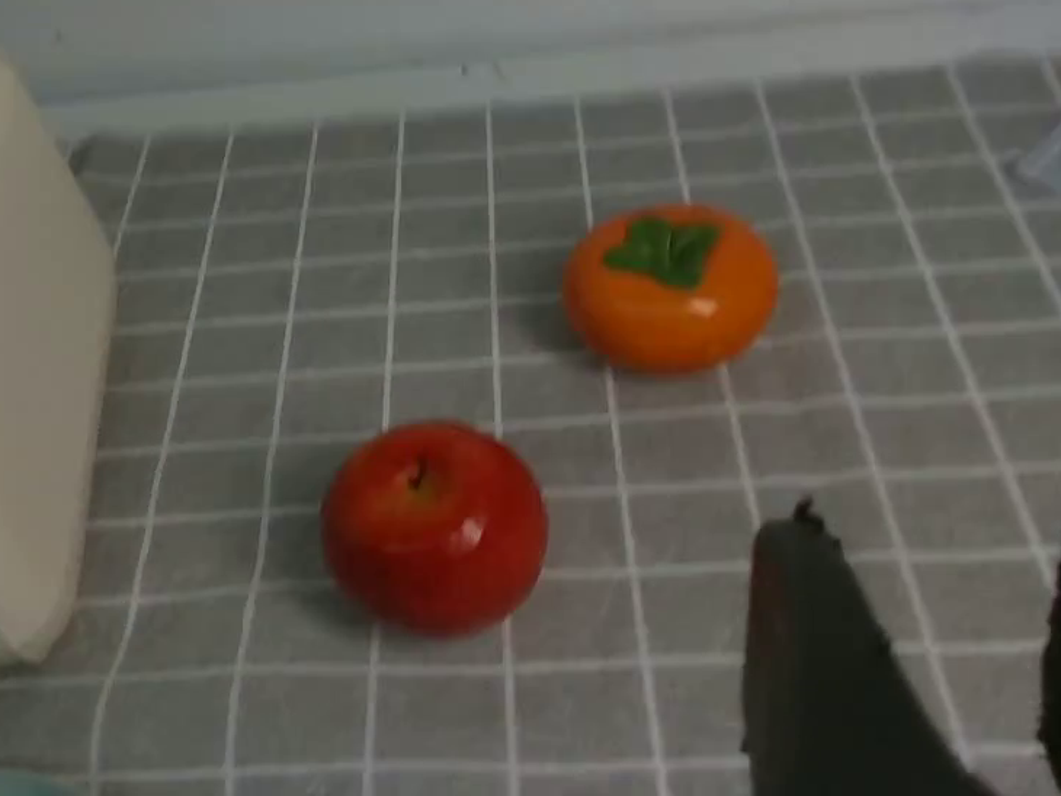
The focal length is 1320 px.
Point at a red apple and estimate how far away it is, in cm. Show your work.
Location: (435, 529)
Edge pixels: (334, 476), (538, 578)
Apparent size = sqrt((538 - 334)^2 + (578 - 476)^2) = 228 px
Real size ≈ 7.8 cm
Distance = focal length * real size / apparent size = 1320 * 7.8 / 228 = 45.2 cm
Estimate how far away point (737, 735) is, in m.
0.437
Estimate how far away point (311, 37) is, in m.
0.744
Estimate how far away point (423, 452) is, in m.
0.453
